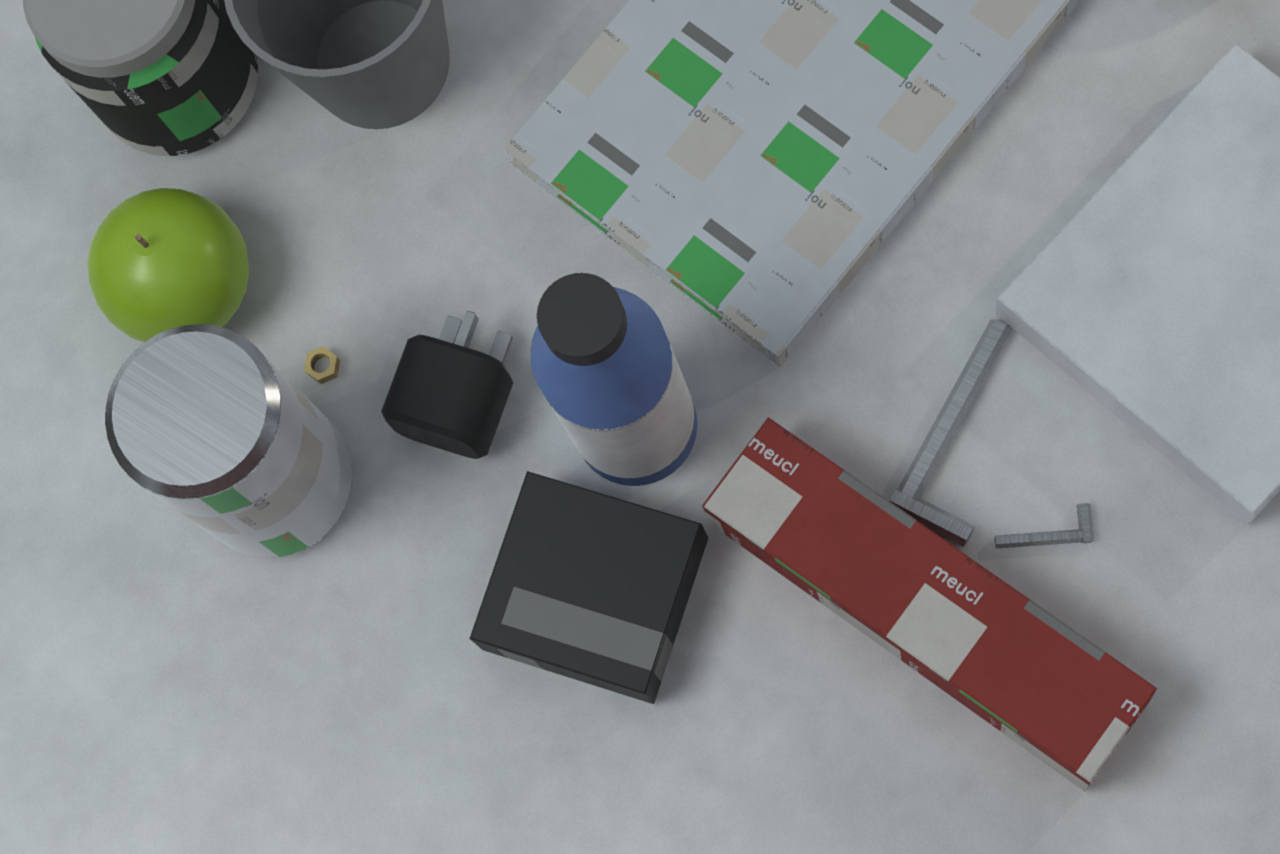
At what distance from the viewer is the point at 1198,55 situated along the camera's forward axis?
1.023 metres

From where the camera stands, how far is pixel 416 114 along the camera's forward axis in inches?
41.53

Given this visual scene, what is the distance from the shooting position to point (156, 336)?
3.019ft

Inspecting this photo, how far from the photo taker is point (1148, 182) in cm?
98.7

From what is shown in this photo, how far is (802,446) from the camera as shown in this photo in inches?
37.96

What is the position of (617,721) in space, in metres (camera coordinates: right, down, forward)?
(-0.009, 0.116, 0.986)

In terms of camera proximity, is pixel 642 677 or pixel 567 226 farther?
pixel 567 226

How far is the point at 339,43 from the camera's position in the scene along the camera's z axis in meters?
1.066

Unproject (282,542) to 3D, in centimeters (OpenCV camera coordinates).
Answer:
(-14.2, 4.6, 99.2)

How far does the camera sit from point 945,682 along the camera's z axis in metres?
0.946

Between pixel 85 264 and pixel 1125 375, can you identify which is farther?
pixel 85 264

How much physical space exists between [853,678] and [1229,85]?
0.917ft

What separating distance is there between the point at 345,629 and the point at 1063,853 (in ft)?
0.976

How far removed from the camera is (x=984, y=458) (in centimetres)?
99.3

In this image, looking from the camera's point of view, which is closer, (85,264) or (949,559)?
(949,559)

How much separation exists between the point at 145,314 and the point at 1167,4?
0.436 metres

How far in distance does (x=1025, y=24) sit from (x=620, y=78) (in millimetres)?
167
